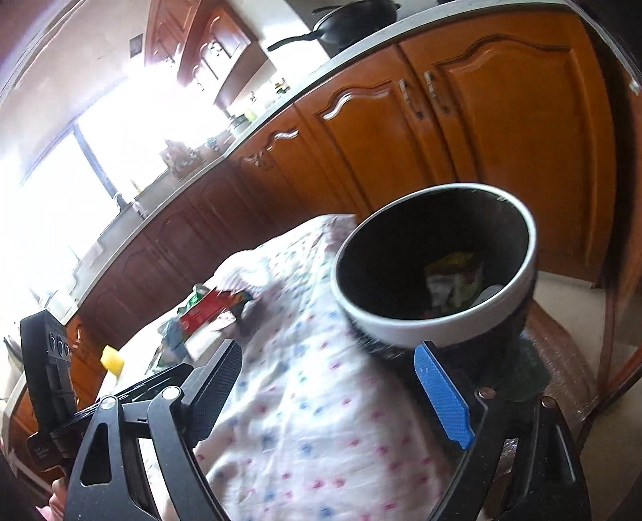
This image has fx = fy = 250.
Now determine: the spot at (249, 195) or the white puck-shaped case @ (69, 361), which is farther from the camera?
white puck-shaped case not visible

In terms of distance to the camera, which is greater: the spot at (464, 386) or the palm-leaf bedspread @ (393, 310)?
no palm-leaf bedspread in this image

Locate a round trash bin with one point.
(437, 276)

